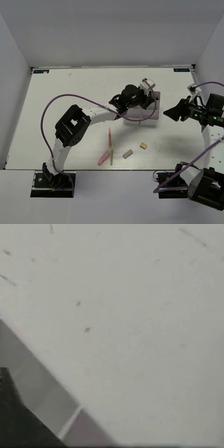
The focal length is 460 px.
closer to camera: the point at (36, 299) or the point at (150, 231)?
the point at (36, 299)
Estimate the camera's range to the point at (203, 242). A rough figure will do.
approx. 42 cm
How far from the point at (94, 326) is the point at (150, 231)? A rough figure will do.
approx. 11 cm
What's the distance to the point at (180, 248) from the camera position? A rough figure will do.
approx. 40 cm
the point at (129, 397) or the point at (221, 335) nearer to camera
the point at (129, 397)
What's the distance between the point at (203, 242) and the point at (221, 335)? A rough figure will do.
approx. 9 cm
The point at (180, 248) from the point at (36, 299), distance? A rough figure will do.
approx. 14 cm
